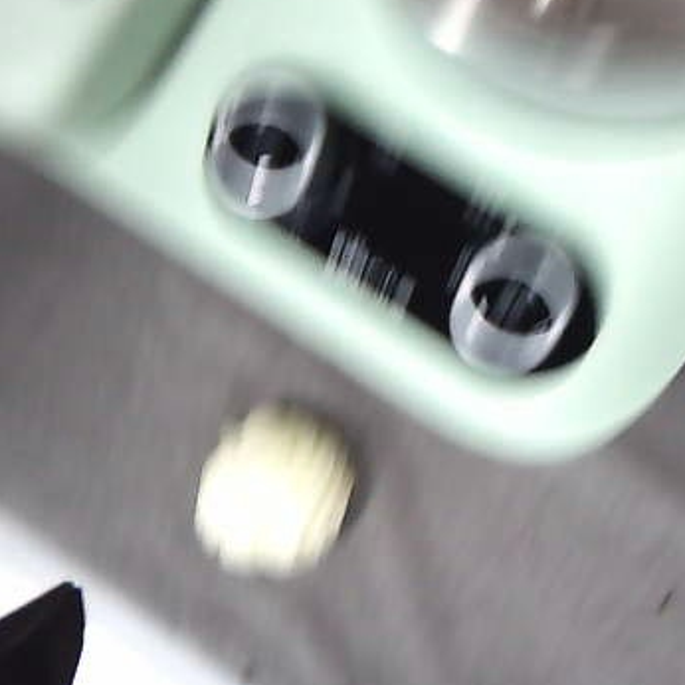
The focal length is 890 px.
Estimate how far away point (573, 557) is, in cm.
32.3
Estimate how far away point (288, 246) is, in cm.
27.5
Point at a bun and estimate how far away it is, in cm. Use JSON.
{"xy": [274, 489], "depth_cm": 31.5}
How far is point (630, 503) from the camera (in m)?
0.319
